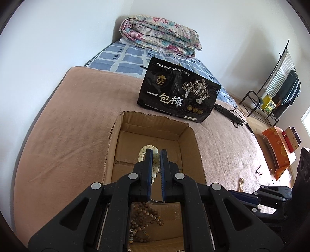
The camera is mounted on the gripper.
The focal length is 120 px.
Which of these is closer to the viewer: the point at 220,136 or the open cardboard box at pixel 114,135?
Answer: open cardboard box at pixel 114,135
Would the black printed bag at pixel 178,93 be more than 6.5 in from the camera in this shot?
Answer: Yes
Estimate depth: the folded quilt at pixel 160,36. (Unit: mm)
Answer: 824
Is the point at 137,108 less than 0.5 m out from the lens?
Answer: Yes
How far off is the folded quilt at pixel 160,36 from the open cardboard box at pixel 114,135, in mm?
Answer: 971
